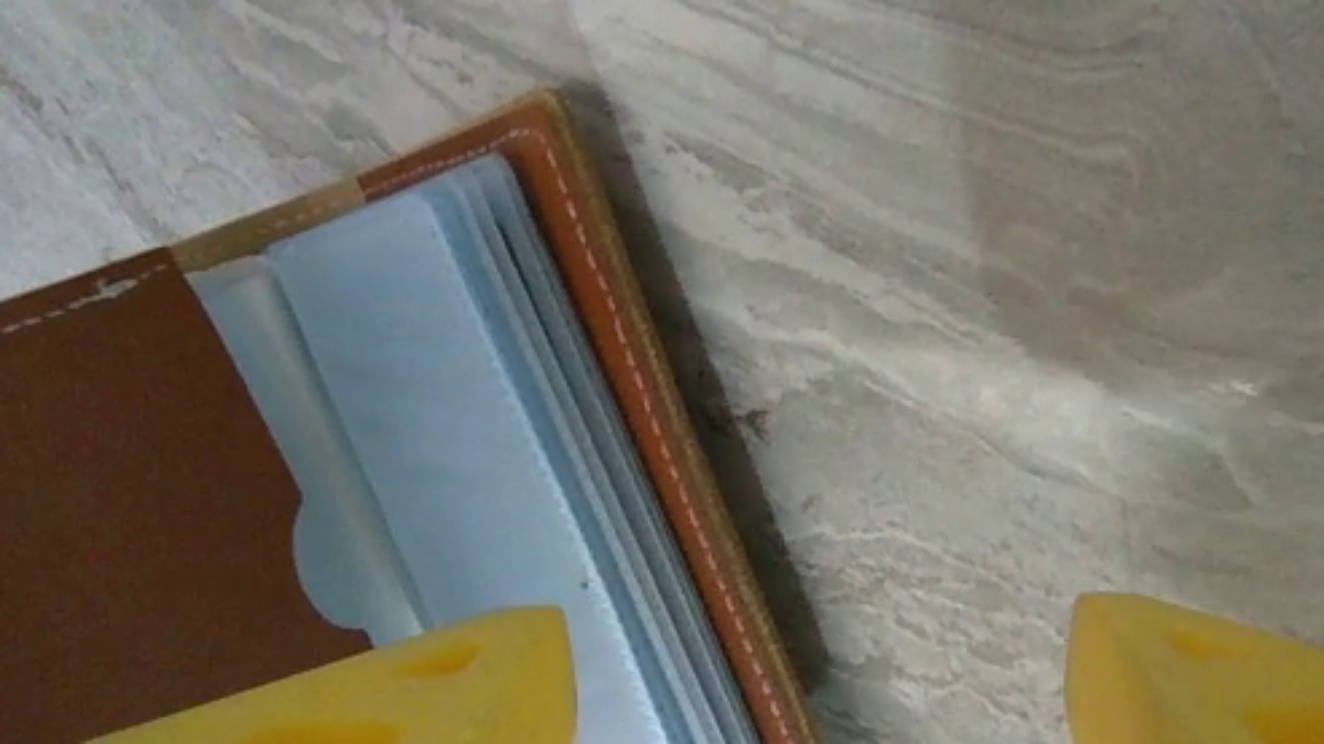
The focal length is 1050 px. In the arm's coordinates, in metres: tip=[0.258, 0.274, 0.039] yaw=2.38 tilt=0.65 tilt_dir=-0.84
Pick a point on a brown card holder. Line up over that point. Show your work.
Brown card holder: pixel (63, 613)
Where the gripper would land: (961, 507)
Gap right in the image ≈ -0.080 m
Gap up in the image ≈ -0.012 m
Image right, in the arm's axes = (cos(yaw), sin(yaw)) = (cos(2.38), sin(2.38)) = (-0.724, 0.690)
Image up, in the arm's axes = (-sin(yaw), cos(yaw)) = (-0.690, -0.724)
Move = gap right · image right + gap up · image up = -0.080 · (-0.724, 0.690) + (-0.012) · (-0.690, -0.724) = (0.066, -0.047) m
Goal = tip + move = (0.258, 0.274) + (0.066, -0.047) = (0.324, 0.227) m
Length of the move = √(0.066² + (-0.047)²) = 0.081 m
Lined up to begin with (within 0.02 m)? 0.081 ≥ 0.02, so no
